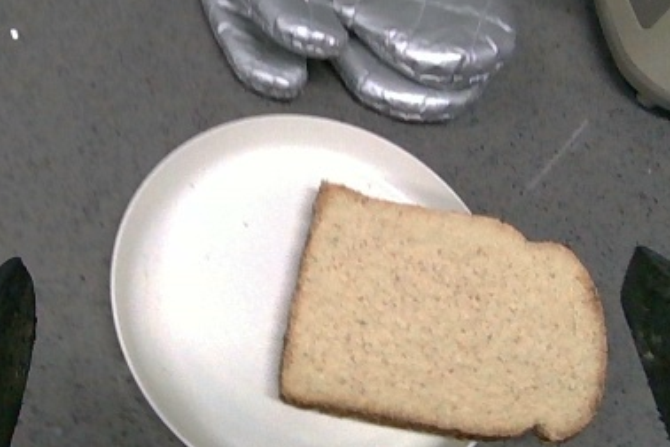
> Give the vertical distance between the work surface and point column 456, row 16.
5 cm
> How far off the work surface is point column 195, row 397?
0 cm
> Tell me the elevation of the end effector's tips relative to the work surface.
21 cm
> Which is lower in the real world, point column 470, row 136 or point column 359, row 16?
point column 470, row 136
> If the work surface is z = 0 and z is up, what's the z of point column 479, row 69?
4 cm
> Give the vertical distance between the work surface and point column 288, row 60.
2 cm
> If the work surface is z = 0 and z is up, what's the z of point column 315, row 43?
4 cm
